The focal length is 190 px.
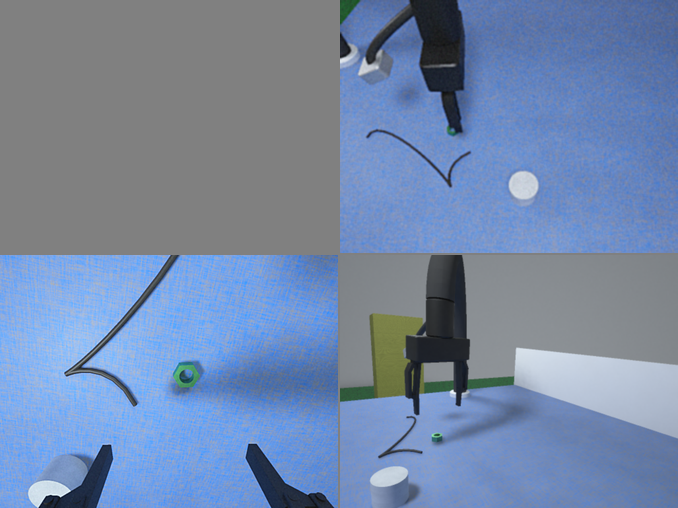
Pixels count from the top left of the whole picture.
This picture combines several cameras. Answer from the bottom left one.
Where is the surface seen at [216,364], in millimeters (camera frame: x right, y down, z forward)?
(55, -19, 219)

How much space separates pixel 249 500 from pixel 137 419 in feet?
0.725

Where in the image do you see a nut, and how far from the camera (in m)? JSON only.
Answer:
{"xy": [188, 381], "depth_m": 0.216}

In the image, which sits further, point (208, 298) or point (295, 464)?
point (295, 464)

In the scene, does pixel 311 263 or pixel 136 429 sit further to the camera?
pixel 136 429

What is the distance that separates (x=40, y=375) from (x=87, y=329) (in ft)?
0.265

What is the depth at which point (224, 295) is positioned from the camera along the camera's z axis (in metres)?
0.193

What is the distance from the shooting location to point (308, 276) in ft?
0.616

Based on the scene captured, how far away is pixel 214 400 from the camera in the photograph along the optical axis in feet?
0.770

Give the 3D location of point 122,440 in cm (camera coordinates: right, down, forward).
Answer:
(-6.3, 7.9, 25.4)

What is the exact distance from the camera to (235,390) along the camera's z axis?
230mm

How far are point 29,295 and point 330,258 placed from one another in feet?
0.979

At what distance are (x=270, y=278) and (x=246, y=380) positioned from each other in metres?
0.109

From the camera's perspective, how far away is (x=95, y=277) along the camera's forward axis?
0.611 feet

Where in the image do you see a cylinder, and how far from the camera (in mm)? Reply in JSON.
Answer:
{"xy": [58, 478], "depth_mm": 226}

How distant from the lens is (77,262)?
0.182 meters

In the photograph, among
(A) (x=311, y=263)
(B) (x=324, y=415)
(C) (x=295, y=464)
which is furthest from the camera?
(C) (x=295, y=464)

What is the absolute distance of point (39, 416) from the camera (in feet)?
0.787

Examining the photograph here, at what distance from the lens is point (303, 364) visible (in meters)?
0.220
